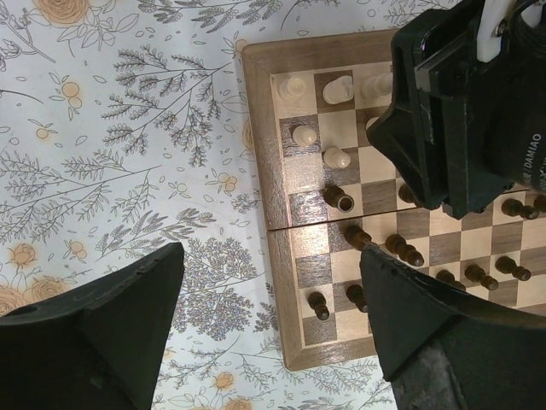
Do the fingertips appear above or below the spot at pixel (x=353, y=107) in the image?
below
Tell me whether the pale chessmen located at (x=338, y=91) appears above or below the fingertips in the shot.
above
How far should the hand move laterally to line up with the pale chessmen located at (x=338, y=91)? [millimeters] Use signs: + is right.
47
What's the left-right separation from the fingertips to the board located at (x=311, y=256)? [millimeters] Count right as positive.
34
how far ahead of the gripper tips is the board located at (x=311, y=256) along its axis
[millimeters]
73
